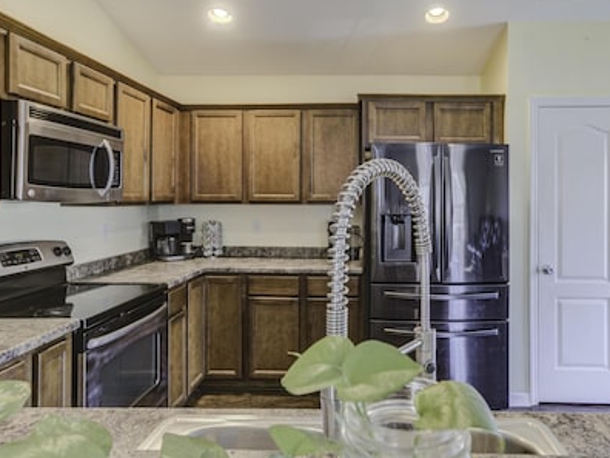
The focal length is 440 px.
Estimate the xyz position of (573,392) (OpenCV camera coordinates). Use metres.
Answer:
(1.94, 1.17, 3.08)

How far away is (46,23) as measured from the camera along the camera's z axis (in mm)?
2764

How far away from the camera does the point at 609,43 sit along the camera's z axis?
292cm

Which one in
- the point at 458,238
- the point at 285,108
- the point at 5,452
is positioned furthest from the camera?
the point at 285,108

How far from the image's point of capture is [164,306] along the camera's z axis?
279 cm

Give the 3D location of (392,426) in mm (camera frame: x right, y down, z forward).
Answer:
(109, 239, 544)

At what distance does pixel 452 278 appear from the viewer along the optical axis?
2899 mm

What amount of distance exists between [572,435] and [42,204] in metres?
2.90

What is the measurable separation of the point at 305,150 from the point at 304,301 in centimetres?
125

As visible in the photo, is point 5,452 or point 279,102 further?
point 279,102

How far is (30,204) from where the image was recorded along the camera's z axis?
8.76 feet

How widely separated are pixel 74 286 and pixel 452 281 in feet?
7.84

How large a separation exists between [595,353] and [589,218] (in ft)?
3.18

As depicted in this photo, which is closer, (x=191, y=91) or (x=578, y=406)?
(x=578, y=406)

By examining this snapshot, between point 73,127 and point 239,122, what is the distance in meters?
1.59

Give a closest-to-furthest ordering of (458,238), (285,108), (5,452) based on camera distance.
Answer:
(5,452), (458,238), (285,108)

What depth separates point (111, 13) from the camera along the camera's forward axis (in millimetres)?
3304

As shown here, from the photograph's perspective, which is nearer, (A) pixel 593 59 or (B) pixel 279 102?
(A) pixel 593 59

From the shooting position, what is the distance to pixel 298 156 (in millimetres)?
3680

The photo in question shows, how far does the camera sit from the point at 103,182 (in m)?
2.59

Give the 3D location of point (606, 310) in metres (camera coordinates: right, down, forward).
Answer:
(2.16, 0.58, 3.01)

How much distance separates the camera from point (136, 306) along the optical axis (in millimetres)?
2441

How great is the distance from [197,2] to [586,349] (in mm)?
3745
